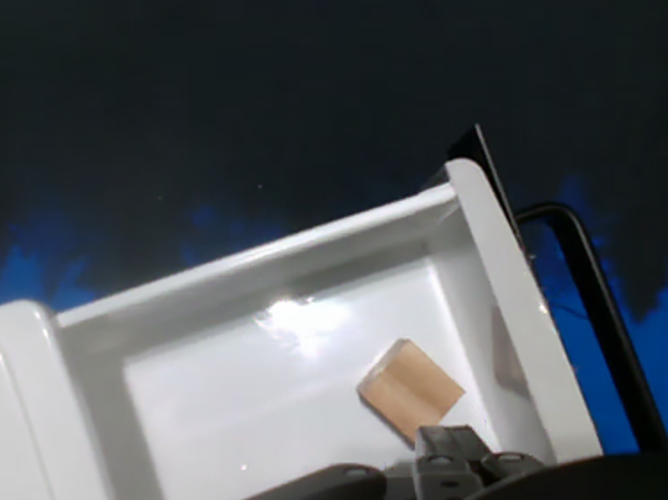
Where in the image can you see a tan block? column 408, row 388
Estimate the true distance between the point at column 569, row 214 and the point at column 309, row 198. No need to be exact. 7 in
